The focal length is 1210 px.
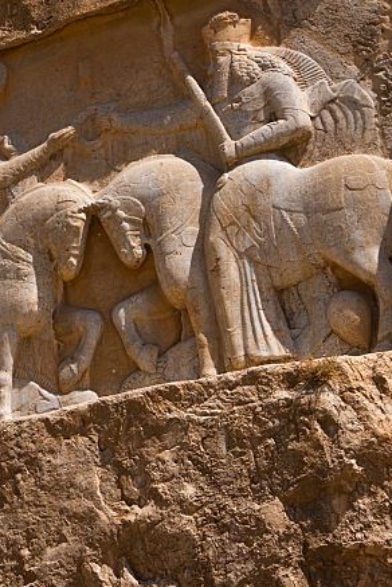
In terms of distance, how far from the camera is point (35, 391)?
6476 mm

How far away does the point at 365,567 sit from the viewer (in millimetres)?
5106

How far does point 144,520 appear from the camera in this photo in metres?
5.44

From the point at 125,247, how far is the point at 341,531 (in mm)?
2117

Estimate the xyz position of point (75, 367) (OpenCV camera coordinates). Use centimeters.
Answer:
(-64, 39, 648)

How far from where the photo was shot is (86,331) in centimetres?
657

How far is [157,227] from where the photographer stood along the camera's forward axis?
6.50 metres

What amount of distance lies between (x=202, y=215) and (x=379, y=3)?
1509mm

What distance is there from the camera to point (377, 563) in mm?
5089

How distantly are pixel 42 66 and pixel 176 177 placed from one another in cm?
138

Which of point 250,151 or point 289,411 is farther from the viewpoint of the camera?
point 250,151

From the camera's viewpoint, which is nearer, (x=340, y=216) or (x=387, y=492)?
(x=387, y=492)

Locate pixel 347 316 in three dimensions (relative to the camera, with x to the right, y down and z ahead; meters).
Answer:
(0.73, 0.11, 5.95)

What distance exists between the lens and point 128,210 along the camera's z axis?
6.60 metres

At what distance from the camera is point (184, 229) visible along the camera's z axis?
21.2 feet

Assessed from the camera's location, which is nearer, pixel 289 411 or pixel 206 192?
pixel 289 411

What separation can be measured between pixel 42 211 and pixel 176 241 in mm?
857

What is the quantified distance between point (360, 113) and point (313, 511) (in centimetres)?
225

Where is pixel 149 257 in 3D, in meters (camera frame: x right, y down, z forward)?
(-0.25, -0.20, 6.58)

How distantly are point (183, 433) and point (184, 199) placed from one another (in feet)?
5.02

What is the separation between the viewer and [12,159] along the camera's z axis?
7.08 meters
